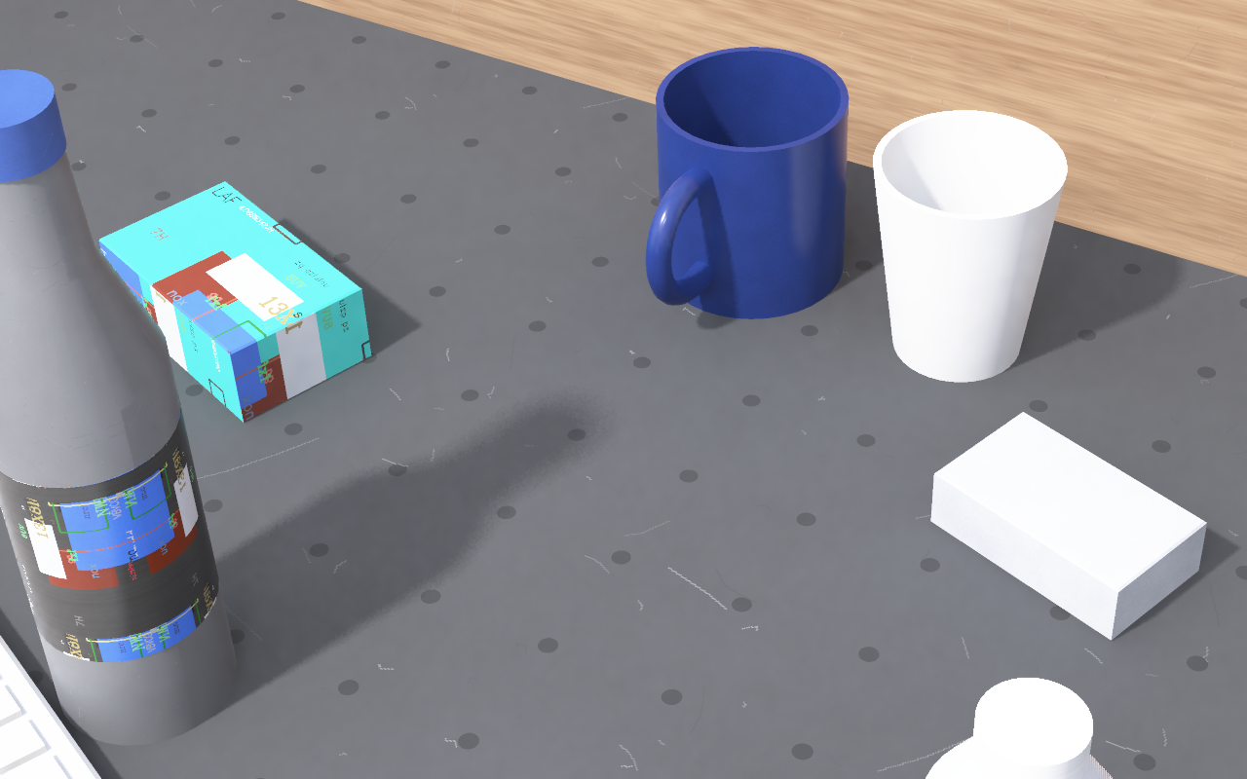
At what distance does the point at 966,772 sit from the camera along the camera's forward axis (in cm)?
58.3

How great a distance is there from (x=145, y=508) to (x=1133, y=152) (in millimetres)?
576

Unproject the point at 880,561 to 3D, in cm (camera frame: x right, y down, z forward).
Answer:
(9.0, 6.0, 78.3)

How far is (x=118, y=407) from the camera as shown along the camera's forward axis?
0.647 meters

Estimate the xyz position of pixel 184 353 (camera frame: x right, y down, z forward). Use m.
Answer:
(-0.172, -0.014, 0.870)

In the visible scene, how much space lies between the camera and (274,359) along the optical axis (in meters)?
0.847

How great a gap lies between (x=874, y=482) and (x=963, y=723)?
0.118 m

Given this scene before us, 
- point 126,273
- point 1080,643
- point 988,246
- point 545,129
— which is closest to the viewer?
point 1080,643

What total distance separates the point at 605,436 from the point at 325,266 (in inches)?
5.17

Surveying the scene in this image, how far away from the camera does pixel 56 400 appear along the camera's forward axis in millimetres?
639

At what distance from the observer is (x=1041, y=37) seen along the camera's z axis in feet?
3.475

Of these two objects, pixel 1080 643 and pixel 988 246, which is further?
pixel 988 246

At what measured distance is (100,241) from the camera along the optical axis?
0.889 metres

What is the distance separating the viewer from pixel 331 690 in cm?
74.6

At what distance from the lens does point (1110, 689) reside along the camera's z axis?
0.733 metres

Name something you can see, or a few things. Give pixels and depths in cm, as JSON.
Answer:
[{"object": "mug", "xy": [747, 198], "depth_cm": 85.2}, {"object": "box", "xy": [241, 299], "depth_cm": 85.5}]

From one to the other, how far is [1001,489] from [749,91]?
220mm

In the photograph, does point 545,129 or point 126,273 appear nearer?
point 126,273
